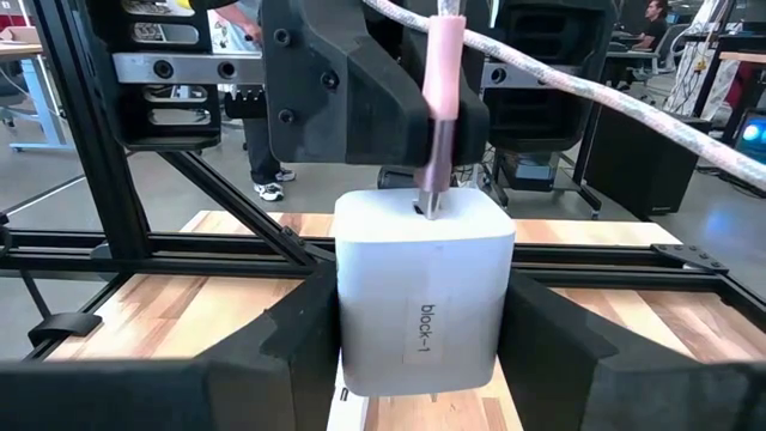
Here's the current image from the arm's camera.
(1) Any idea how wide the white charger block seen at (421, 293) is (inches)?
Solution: 1.5 in
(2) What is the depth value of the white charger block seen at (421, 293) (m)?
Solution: 0.085 m
